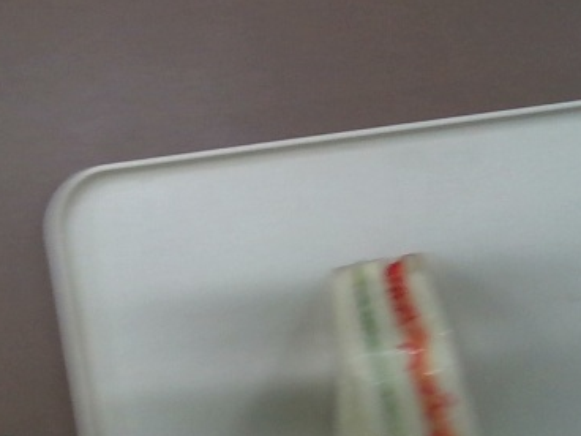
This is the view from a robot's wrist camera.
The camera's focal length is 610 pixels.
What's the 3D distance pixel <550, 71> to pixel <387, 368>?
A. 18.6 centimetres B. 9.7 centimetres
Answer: A. 18.6 centimetres
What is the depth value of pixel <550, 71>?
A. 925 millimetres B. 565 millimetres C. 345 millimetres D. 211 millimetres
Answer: C. 345 millimetres
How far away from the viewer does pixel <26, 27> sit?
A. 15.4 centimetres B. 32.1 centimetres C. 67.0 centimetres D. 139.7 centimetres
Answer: B. 32.1 centimetres
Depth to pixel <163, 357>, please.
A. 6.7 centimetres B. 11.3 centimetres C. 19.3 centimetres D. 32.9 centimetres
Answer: D. 32.9 centimetres
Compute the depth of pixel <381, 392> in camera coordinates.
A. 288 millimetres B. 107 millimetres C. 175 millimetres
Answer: A. 288 millimetres
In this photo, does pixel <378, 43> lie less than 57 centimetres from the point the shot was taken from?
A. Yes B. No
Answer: A. Yes
